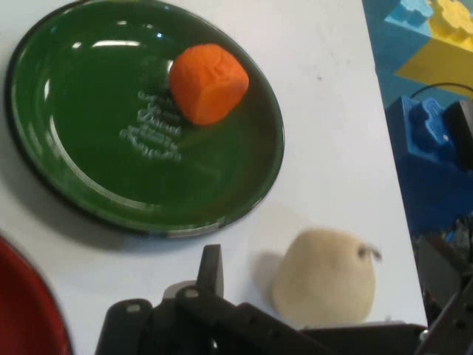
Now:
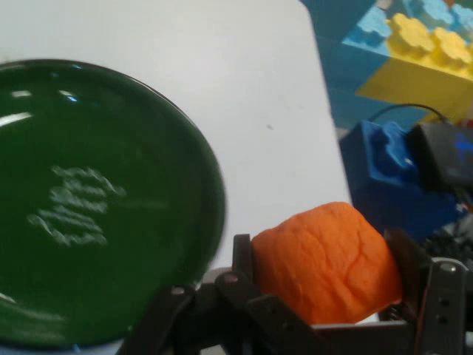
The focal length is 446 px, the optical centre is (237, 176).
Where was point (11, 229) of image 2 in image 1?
[107, 139]
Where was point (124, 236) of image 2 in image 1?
[197, 156]
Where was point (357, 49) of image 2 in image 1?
[399, 28]
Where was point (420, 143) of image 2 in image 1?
[458, 119]
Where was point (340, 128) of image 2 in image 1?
hidden
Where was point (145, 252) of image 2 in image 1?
[214, 171]
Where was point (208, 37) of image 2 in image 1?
out of view
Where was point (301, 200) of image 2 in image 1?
[349, 145]
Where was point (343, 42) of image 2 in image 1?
[385, 19]
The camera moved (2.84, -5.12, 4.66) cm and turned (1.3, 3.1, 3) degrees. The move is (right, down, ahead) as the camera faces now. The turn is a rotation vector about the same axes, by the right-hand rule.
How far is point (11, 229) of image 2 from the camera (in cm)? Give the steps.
Match in image 1: (107, 139)
Lens distortion: small
Corrected for the turn = (107, 139) rotated by (-1.3, -3.1, -3) degrees = (79, 156)
Disparity in y = 156 − 229 = -73 px
Pixels from centre = 156 − 176 = -20 px
Depth = (focal length × move down − pixels from centre × move ahead) / disparity = (446 × (-5.12) − (-20) × 4.66) / (-73) = (-2283.52 − (-93.2)) / (-73) = -2190.32 / (-73) = 30.0 cm
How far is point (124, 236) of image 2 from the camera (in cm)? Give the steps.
Match in image 1: (197, 156)
Lens distortion: small
Corrected for the turn = (197, 156) rotated by (-1.3, -3.1, -3) degrees = (172, 169)
Disparity in y = 169 − 236 = -67 px
Pixels from centre = 169 − 176 = -7 px
Depth = (focal length × move down − pixels from centre × move ahead) / disparity = (446 × (-5.12) − (-7) × 4.66) / (-67) = (-2283.52 − (-32.62)) / (-67) = -2250.9 / (-67) = 33.6 cm
